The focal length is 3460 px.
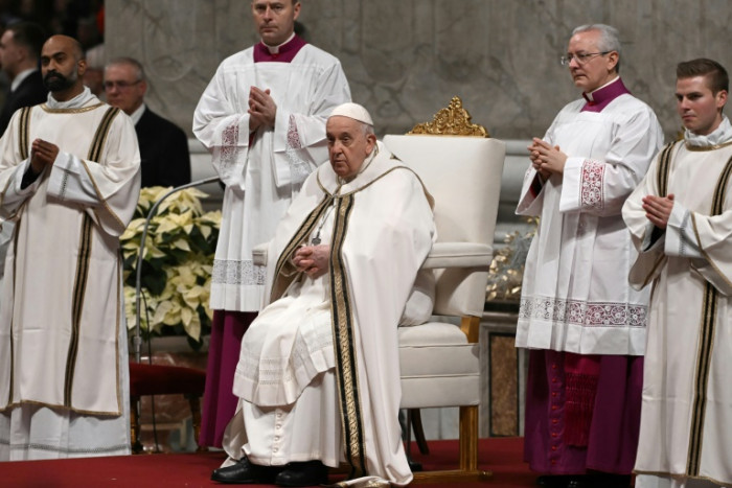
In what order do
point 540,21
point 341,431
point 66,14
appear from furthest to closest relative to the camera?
point 66,14 → point 540,21 → point 341,431

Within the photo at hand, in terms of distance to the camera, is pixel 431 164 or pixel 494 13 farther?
pixel 494 13

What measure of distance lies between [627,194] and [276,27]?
2441mm

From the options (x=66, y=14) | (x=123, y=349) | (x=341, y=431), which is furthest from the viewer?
(x=66, y=14)

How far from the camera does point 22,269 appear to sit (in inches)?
620

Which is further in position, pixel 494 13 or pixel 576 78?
pixel 494 13

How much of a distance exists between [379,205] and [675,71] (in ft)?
14.3

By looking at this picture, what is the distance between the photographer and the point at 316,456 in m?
13.5

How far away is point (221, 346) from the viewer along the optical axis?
1578 cm

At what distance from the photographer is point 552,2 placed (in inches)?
757

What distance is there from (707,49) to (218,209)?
14.7 ft

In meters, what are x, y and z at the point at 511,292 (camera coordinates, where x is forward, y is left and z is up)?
(18.25, -0.77, -0.25)

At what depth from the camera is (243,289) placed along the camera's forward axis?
611 inches

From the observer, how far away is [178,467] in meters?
14.8

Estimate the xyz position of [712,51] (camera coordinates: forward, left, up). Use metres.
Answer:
(17.87, -1.79, 0.99)

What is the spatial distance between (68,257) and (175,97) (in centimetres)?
631

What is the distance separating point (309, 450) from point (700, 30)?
5.27 m

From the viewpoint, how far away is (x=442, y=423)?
1955 centimetres

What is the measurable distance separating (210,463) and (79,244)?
52.8 inches

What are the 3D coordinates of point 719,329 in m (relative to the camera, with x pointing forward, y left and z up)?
(12.77, -1.31, -0.32)

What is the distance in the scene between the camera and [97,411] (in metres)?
15.7

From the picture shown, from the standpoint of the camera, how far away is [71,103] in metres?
16.0

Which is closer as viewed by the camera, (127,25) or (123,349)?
(123,349)
